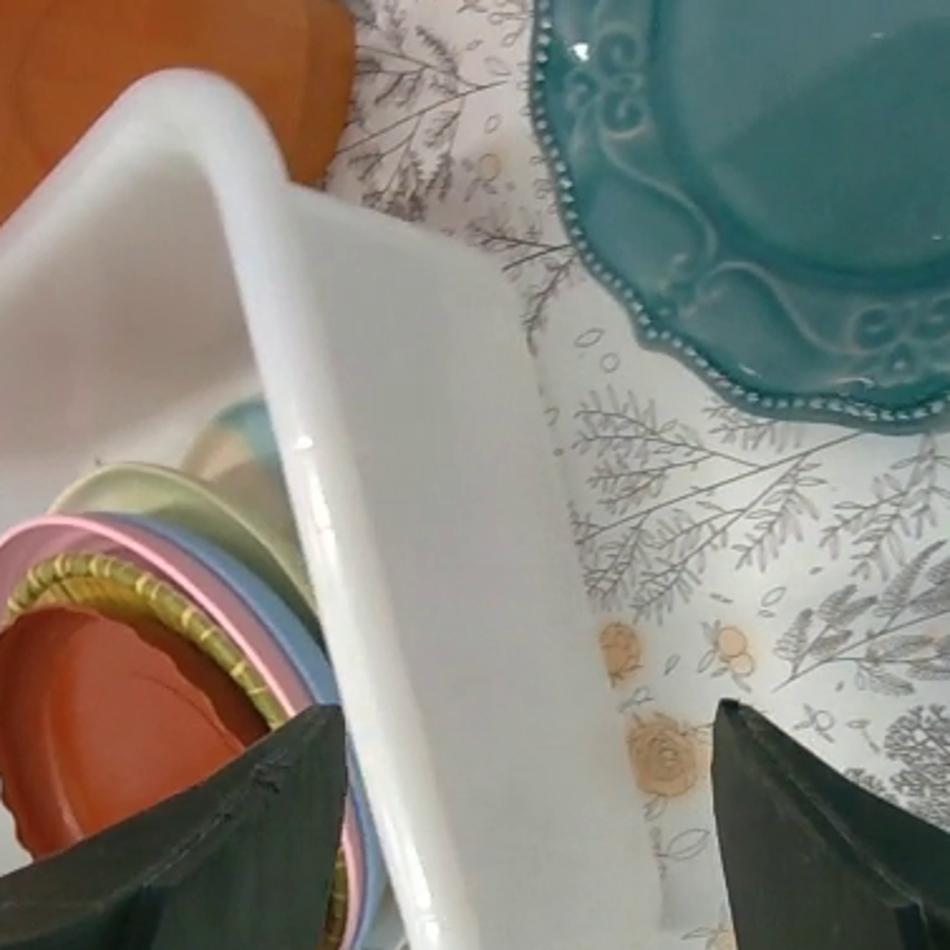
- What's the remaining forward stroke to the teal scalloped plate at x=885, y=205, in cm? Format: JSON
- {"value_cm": 15.1}
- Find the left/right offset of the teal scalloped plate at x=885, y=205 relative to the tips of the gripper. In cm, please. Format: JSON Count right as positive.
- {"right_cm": 8.7}
